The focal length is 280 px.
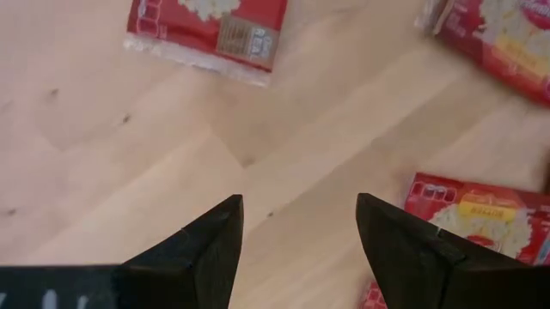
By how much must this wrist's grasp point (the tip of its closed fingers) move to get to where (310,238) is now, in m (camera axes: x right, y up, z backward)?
(0.020, -0.054, -0.143)

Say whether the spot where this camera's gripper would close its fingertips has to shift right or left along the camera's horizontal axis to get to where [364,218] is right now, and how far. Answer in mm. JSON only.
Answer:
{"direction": "right", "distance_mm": 20}

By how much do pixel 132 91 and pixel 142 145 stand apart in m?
0.04

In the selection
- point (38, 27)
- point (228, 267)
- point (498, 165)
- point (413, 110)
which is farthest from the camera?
point (498, 165)

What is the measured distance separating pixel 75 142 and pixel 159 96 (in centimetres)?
7.1

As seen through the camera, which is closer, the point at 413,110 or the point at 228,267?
the point at 228,267

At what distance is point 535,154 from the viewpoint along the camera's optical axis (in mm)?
276

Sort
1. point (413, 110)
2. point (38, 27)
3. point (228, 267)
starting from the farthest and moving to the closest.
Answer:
point (413, 110)
point (38, 27)
point (228, 267)

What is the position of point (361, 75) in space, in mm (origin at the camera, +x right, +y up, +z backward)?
(71, 68, -232)

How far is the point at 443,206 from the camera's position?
0.824 feet

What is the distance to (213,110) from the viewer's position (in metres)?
0.22

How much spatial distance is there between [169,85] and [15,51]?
103 millimetres

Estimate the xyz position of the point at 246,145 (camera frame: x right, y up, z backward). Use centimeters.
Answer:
(-2.5, 1.0, -22.7)

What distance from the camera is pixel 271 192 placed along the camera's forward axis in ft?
0.78

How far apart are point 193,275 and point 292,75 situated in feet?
0.63

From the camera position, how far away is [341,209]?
252mm

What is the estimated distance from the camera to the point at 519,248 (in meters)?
0.28

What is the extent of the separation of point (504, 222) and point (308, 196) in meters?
0.19

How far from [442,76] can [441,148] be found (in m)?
0.07

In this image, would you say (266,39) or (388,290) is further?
(266,39)

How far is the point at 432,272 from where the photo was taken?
0.203ft

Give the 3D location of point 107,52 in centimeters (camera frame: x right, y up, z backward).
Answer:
(-12.2, 7.5, -19.9)

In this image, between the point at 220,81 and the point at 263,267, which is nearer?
the point at 220,81

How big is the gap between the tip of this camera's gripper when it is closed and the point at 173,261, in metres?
0.06

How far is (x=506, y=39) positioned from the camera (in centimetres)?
23.4

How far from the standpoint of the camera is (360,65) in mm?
231

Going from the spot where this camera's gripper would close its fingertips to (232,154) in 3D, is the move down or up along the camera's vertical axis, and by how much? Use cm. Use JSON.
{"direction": "up", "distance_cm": 2.1}
